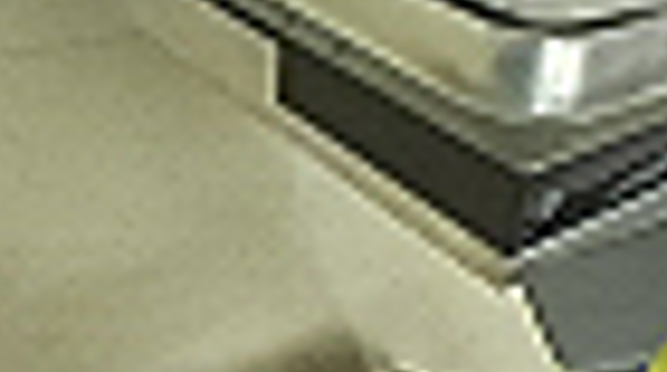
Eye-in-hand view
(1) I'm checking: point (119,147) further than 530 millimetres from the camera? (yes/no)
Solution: yes
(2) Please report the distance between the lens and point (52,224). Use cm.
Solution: I'd say 90.5 centimetres.
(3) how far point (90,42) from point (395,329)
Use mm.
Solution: Somewhere around 482 millimetres.
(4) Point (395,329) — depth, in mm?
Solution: 1072 millimetres or so.
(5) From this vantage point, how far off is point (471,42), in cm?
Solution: Depth: 31.9 centimetres.
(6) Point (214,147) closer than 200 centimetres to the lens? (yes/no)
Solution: yes
